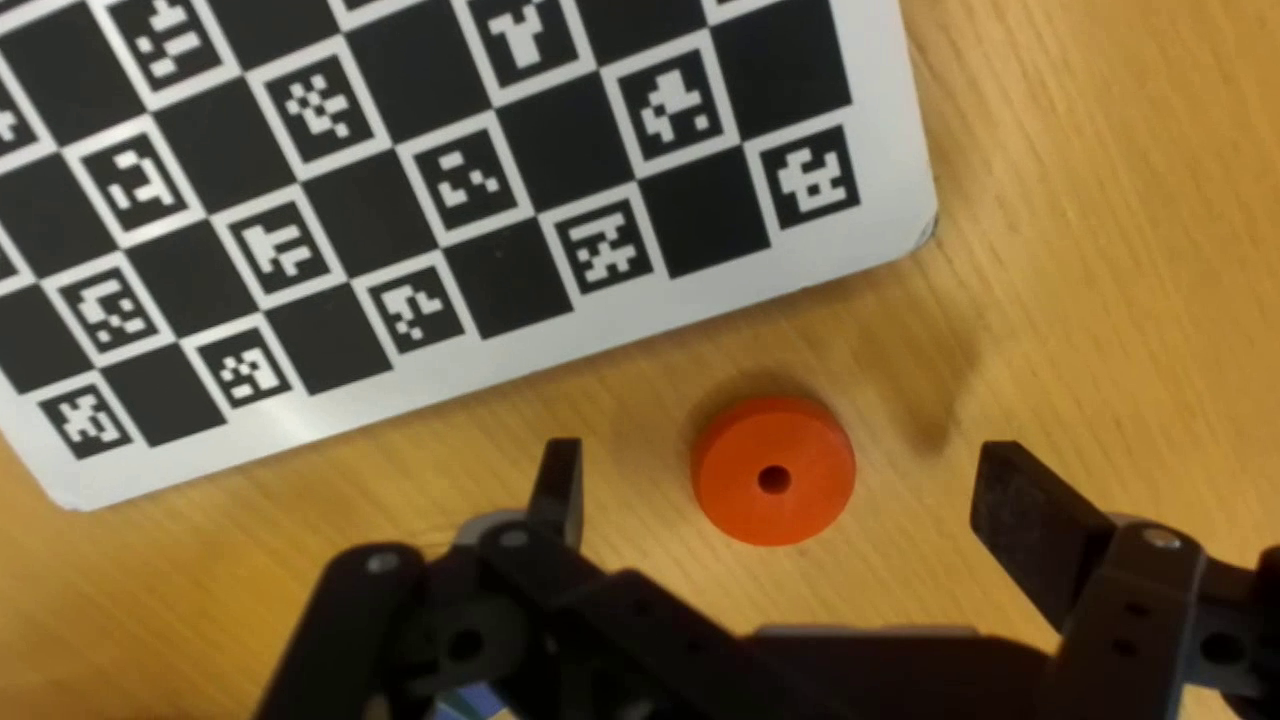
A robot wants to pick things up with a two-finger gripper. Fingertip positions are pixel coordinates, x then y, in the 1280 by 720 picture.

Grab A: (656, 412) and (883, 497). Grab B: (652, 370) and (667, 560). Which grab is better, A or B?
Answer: A

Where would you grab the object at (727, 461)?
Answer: [[652, 504], [891, 419]]

